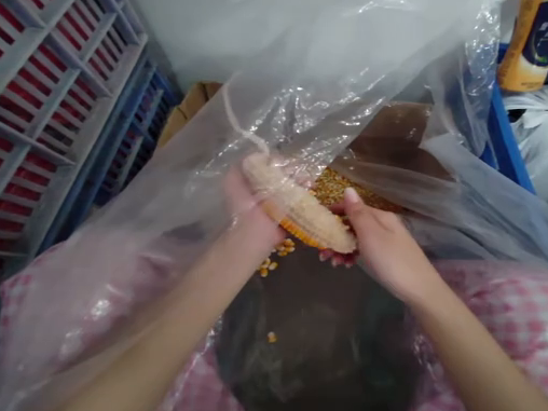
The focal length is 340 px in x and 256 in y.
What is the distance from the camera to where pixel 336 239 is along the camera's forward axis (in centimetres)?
27.9

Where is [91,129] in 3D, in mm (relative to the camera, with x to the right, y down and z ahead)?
(-201, -115, 400)

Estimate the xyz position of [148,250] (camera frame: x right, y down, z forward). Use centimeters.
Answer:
(-9.4, 4.3, 29.8)

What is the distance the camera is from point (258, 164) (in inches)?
11.55

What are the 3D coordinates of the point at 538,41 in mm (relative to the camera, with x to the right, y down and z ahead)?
(347, -280, 351)

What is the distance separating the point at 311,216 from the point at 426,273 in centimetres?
10.1

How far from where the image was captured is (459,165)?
0.369 meters

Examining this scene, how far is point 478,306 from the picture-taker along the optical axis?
316 millimetres

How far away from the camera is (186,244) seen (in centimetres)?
30.0

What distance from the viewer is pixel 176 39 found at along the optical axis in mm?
552

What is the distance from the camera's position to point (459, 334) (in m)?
0.239

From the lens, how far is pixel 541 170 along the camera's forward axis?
0.410m

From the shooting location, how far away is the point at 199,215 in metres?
0.286
